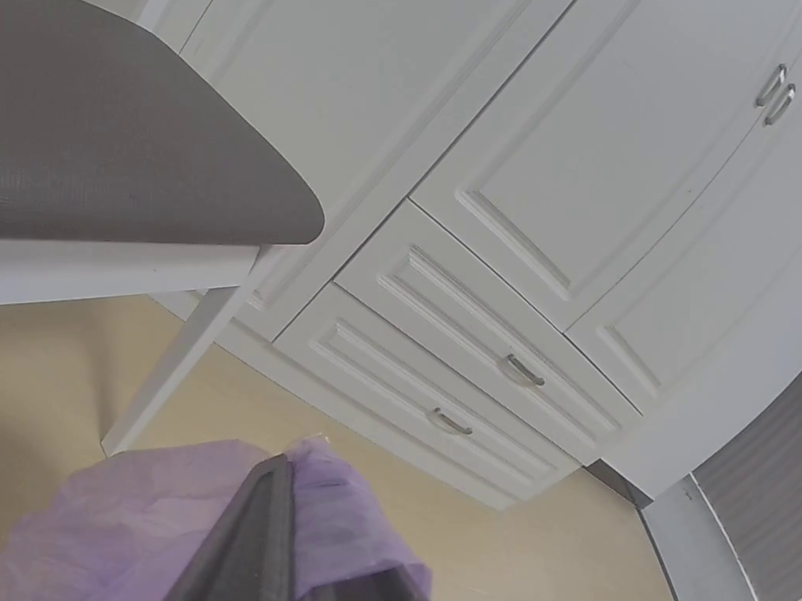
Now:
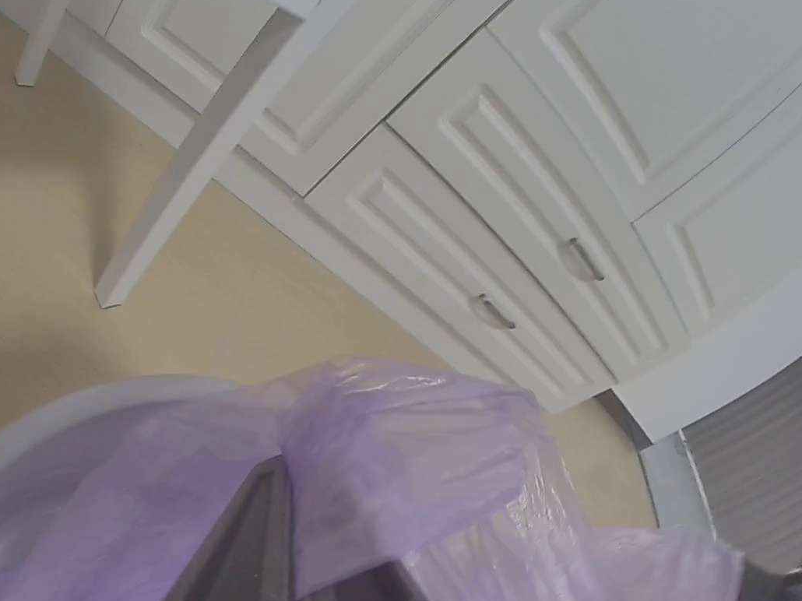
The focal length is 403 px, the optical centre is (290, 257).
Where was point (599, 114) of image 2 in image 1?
[517, 253]
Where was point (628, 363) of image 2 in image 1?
[586, 446]
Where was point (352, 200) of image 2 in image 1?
[313, 343]
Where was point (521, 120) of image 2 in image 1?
[447, 268]
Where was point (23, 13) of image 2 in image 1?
hidden
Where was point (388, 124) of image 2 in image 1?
[335, 282]
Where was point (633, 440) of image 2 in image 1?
[632, 501]
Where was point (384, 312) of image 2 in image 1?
[353, 430]
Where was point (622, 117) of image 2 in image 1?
[538, 251]
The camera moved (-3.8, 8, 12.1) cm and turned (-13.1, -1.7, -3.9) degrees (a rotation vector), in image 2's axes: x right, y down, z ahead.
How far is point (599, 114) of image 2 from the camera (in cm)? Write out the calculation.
Same point in image 1: (517, 253)
Lens distortion: too large to triangulate
Depth by eye ≈ 45.1 cm
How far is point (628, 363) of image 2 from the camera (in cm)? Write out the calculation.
Same point in image 1: (586, 446)
Lens distortion: too large to triangulate
Depth by eye ≈ 68.4 cm
